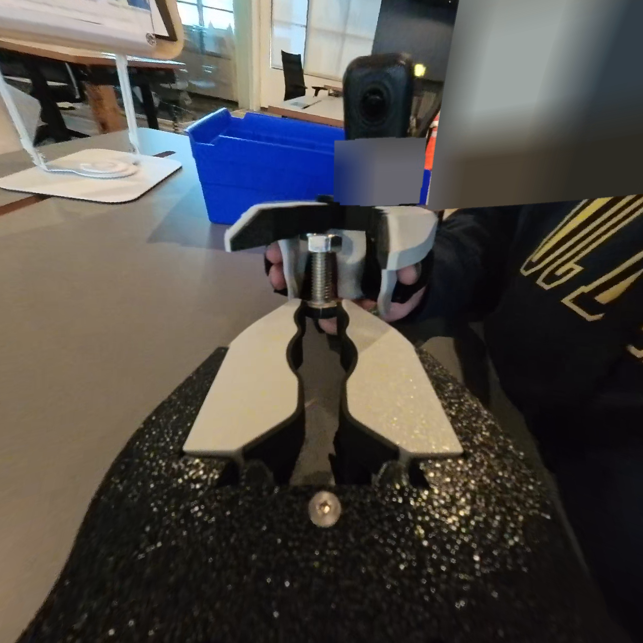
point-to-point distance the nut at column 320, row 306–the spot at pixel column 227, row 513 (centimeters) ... 9
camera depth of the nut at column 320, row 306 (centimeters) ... 12
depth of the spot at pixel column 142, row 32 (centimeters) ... 37
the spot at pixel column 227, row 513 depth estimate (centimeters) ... 5
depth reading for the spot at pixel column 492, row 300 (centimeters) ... 31
